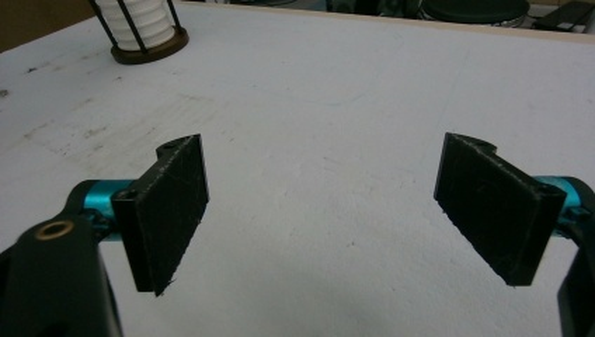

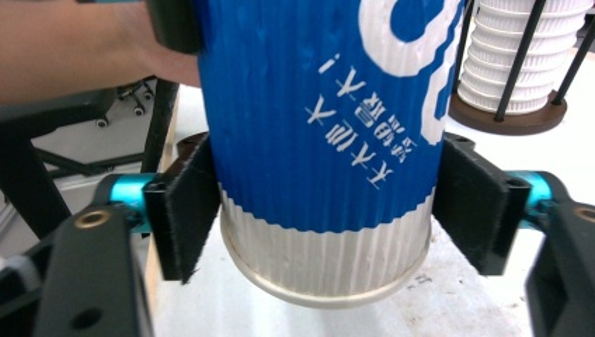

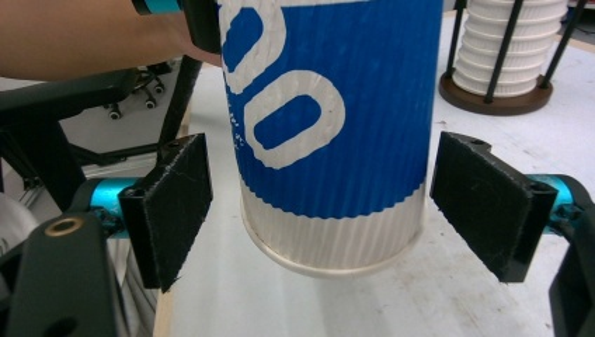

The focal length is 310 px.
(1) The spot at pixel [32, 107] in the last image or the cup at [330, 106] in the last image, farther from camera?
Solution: The spot at pixel [32, 107] in the last image.
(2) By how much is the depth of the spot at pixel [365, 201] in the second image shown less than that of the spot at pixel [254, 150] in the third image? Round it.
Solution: 2 cm.
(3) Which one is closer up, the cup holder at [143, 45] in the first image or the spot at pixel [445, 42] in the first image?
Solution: The spot at pixel [445, 42] in the first image.
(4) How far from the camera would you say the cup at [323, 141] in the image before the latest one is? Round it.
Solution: Around 7 cm.
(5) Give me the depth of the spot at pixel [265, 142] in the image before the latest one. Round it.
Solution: Around 7 cm.
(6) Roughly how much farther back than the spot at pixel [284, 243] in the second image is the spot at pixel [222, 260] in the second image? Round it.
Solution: Around 13 cm.
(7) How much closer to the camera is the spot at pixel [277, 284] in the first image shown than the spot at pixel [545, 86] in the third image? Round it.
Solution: 14 cm.
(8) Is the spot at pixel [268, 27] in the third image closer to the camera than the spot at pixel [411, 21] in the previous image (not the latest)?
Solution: No.
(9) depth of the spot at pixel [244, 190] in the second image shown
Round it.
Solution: Around 8 cm.
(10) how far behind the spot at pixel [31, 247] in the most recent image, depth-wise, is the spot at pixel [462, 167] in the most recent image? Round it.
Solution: Around 3 cm.
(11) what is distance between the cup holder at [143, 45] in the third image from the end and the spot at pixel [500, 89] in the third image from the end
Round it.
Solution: Around 41 cm.
